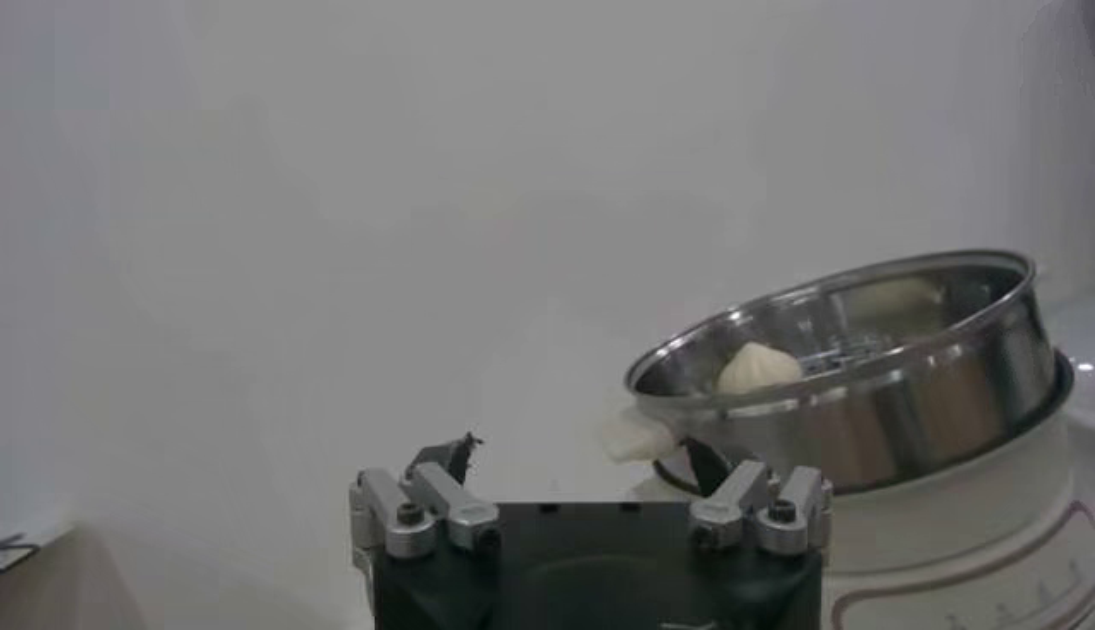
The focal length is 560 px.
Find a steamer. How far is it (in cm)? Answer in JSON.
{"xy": [892, 394], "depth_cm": 31.7}
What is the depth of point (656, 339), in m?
0.724
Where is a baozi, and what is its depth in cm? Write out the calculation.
Pixel: (758, 367)
Endpoints: (726, 368), (799, 368)
Span in the image = 799 − 726 = 73 px
Physical span ≈ 6.3 cm
Distance = focal length × physical span ÷ span in the image = 560 × 6.3 ÷ 73 = 48.3 cm
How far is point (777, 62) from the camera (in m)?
0.717
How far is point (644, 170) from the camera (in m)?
0.707
